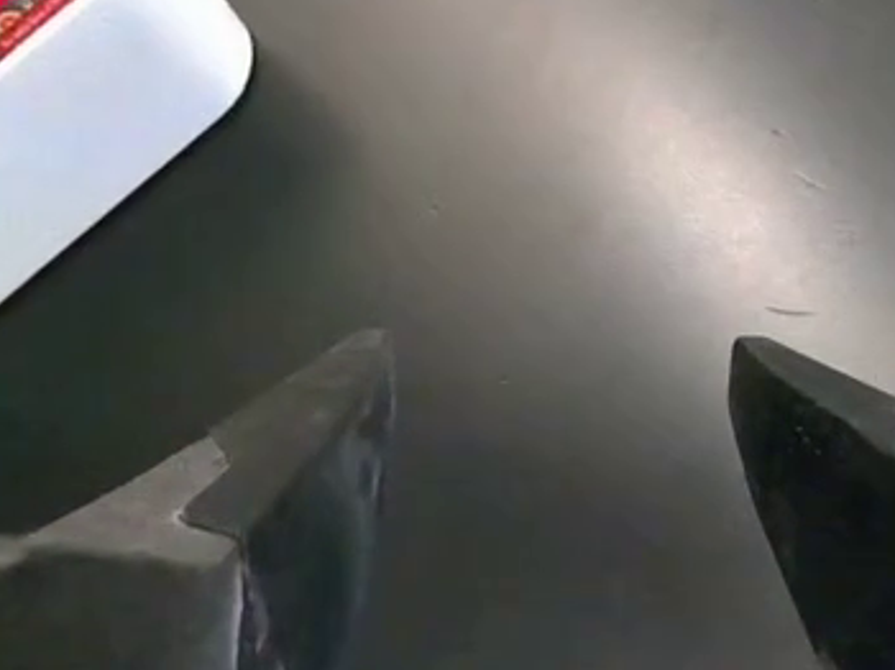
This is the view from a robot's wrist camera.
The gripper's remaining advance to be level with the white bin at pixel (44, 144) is 5 inches.
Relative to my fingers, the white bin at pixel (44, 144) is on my left.
